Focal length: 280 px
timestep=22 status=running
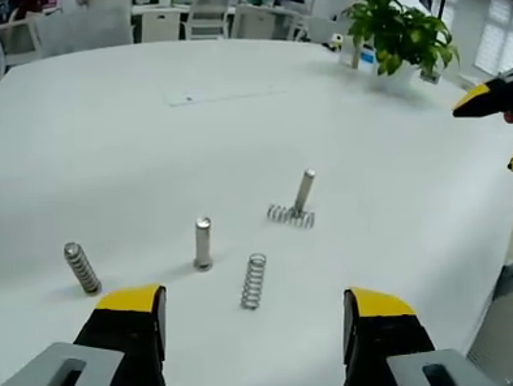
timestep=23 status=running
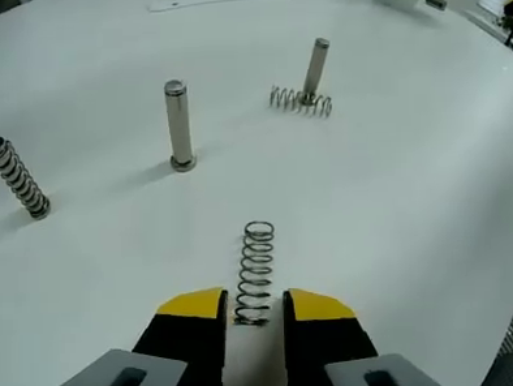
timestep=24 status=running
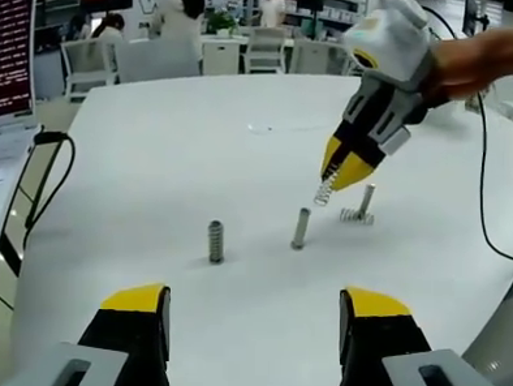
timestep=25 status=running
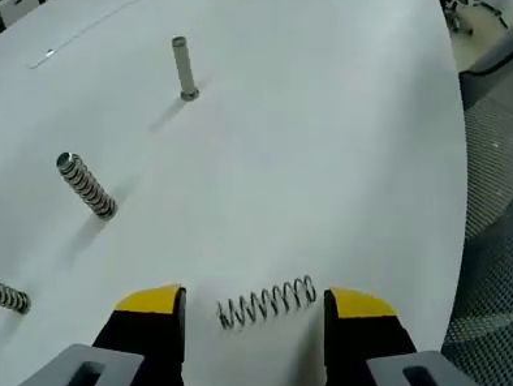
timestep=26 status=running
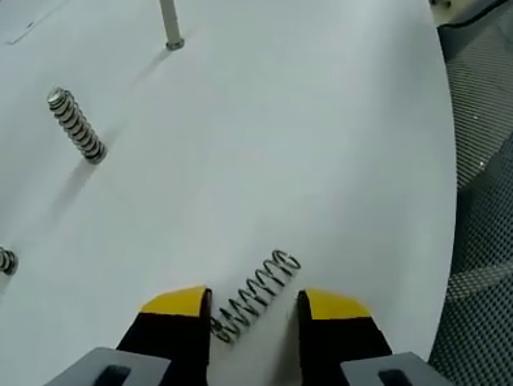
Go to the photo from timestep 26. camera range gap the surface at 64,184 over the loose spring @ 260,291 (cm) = 2.3
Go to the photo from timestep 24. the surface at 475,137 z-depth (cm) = 78.5
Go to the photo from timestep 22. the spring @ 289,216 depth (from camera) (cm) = 30.4
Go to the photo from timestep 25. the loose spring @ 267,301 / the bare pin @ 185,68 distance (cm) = 18.3
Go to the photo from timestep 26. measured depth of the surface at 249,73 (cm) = 19.6
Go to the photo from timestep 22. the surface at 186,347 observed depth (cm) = 18.0
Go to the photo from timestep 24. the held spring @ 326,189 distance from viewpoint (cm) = 29.2
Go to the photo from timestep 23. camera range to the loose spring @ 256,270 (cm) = 13.5
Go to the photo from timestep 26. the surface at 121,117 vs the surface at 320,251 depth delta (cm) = 3.9
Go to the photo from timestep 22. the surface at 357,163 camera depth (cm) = 41.2
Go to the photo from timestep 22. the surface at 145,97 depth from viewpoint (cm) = 49.2
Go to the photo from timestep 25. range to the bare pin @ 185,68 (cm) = 20.3
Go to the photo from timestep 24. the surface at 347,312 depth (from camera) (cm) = 9.0
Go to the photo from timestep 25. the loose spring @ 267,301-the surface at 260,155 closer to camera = loose spring @ 267,301
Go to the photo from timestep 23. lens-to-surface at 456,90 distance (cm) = 30.5
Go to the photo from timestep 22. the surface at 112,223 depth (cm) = 25.5
